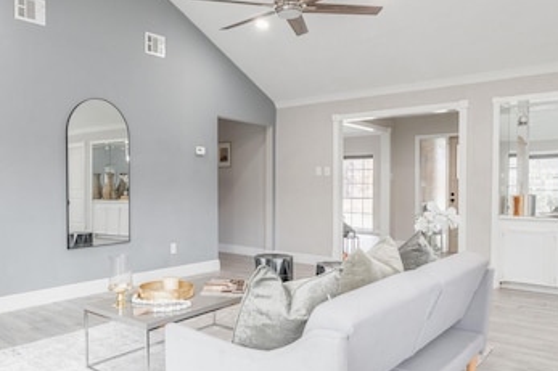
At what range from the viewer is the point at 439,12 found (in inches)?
211

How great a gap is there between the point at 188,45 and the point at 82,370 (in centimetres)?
457

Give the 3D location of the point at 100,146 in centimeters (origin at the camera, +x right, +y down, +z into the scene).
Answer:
(-198, -42, 501)

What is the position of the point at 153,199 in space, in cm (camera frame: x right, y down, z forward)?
(-158, 18, 569)

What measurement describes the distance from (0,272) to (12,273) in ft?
0.38

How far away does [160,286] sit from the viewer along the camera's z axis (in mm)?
3004

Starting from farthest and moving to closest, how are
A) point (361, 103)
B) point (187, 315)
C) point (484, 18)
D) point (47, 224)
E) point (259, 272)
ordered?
point (361, 103), point (484, 18), point (47, 224), point (187, 315), point (259, 272)

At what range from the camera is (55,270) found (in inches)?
178

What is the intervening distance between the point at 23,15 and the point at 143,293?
125 inches

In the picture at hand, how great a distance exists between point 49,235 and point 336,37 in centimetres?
404

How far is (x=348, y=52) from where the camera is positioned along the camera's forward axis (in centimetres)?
627

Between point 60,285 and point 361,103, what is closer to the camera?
point 60,285

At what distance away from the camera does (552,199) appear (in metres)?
6.07

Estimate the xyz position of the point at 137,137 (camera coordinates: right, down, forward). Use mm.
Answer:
(-1700, -568, 5472)

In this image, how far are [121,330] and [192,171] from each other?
297 centimetres

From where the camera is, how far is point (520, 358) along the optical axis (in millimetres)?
3510

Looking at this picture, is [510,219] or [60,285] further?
[510,219]

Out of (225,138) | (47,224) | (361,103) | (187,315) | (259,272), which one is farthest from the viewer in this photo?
(225,138)

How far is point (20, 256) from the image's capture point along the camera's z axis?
4.22 meters

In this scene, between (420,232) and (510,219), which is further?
(510,219)

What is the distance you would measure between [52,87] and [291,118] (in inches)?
160

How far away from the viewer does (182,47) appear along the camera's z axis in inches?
242

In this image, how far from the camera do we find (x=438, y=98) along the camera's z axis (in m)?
6.60
